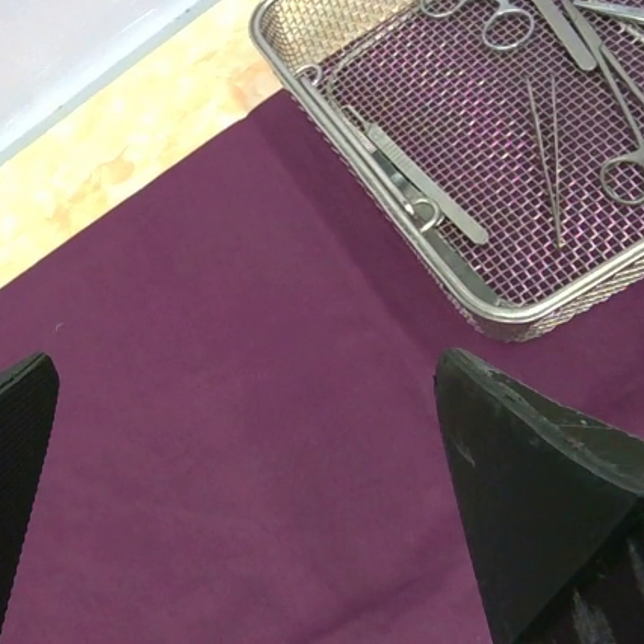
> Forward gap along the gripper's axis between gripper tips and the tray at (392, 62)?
approximately 0.298 m
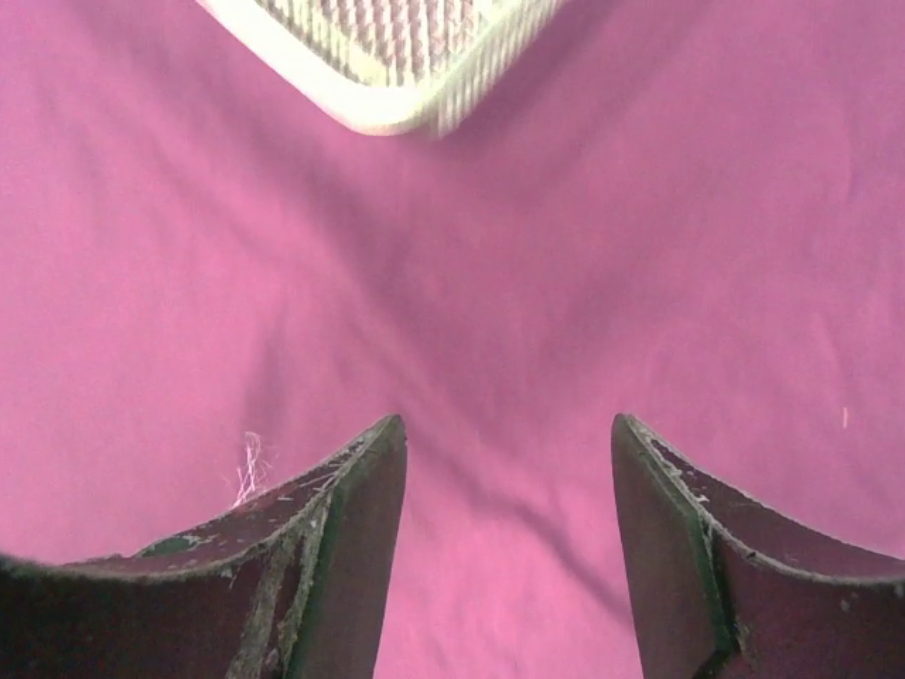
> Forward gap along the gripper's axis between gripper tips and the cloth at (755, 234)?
approximately 0.126 m
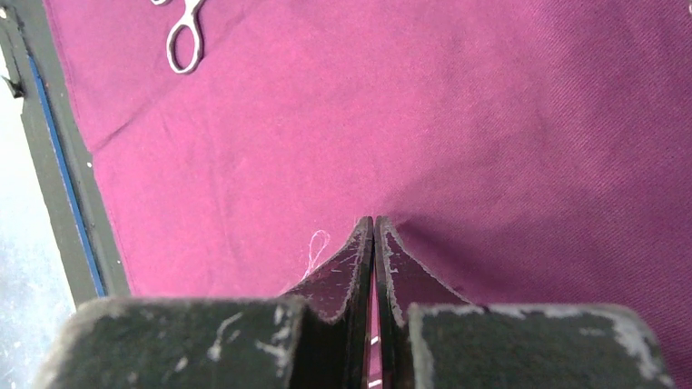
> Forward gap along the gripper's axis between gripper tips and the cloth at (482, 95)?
approximately 0.021 m
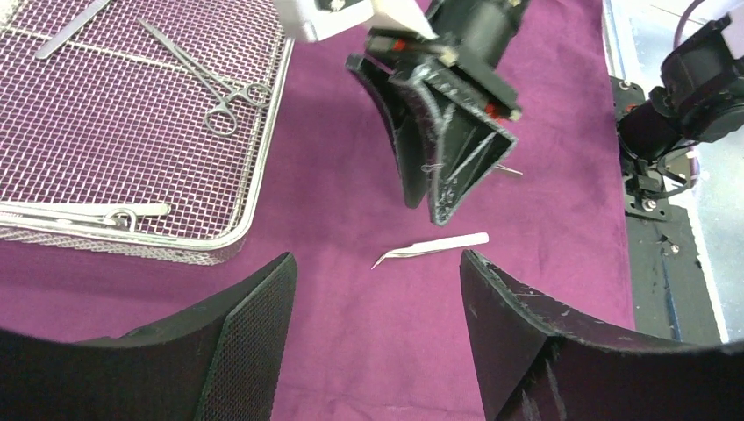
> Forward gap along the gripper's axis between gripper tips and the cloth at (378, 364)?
approximately 0.014 m
